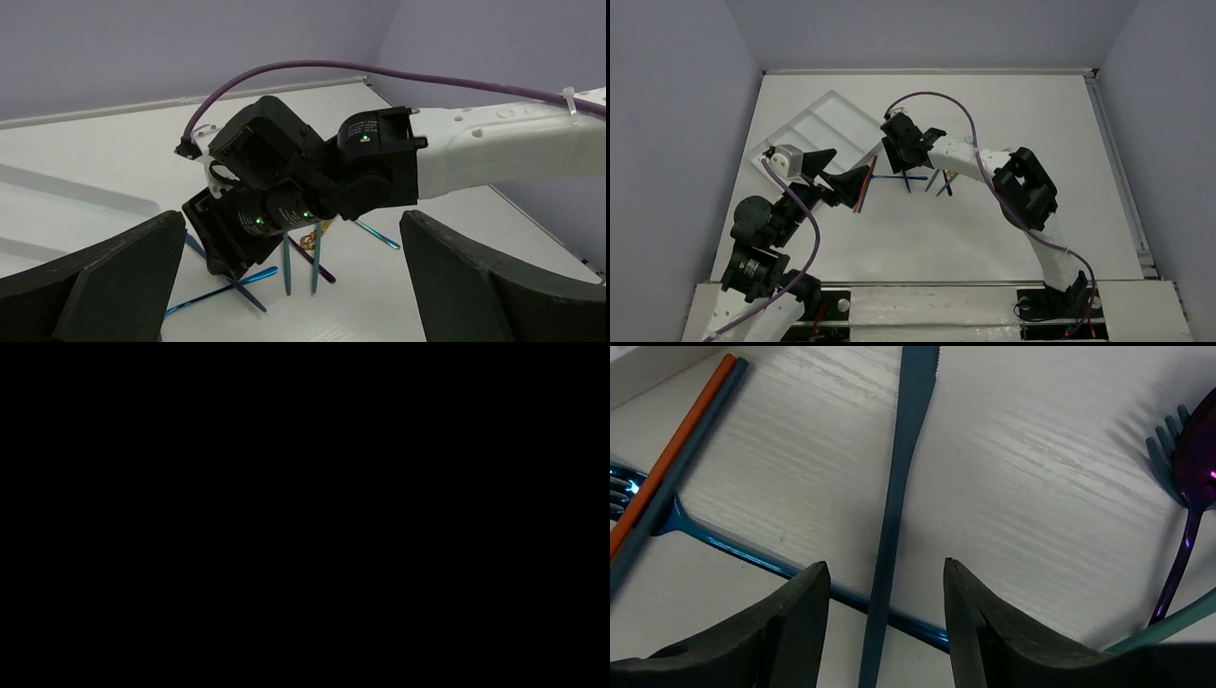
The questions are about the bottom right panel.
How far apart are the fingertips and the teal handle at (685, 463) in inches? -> 3.6
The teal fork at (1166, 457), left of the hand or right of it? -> right
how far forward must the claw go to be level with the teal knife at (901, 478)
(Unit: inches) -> 1.5
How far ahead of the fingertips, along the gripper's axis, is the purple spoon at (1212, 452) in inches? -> 1.1
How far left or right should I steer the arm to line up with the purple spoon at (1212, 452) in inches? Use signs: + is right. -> 4.5
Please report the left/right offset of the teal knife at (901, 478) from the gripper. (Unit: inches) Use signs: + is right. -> 0.2
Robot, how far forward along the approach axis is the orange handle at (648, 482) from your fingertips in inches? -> 1.4
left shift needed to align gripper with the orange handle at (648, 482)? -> Yep.
